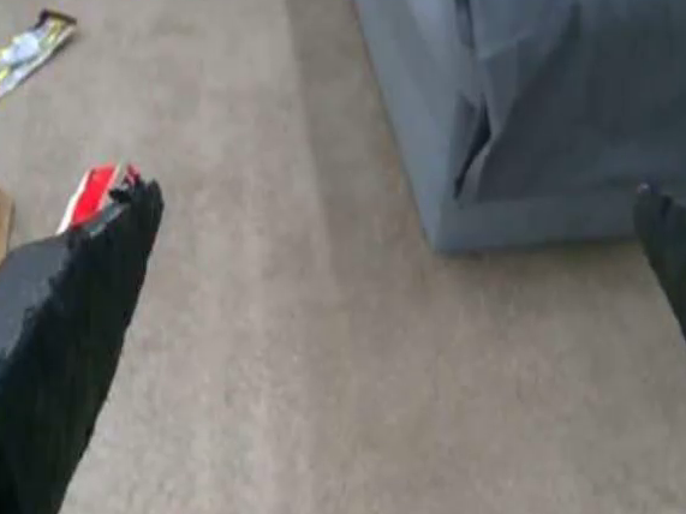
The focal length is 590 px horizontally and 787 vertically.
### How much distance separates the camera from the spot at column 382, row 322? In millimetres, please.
630 mm.

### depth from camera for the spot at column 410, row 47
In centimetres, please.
68.3 cm.

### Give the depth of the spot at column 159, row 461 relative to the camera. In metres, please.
0.534 m.

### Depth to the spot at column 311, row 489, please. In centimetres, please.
52.5 cm.

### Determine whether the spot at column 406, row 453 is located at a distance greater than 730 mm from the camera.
No.

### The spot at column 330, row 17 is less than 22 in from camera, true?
No.

